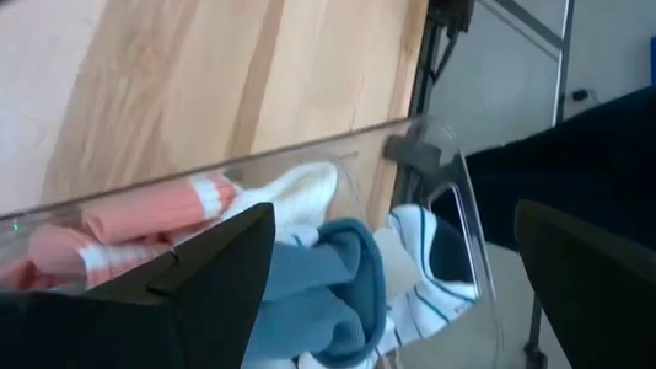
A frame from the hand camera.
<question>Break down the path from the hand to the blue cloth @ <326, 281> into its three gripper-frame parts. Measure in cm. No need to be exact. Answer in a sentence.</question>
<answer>You'd move 3 cm to the left, 7 cm down and 6 cm forward.</answer>
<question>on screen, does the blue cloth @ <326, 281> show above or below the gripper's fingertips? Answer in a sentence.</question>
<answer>The blue cloth @ <326, 281> appears below the gripper's fingertips in the photo.</answer>
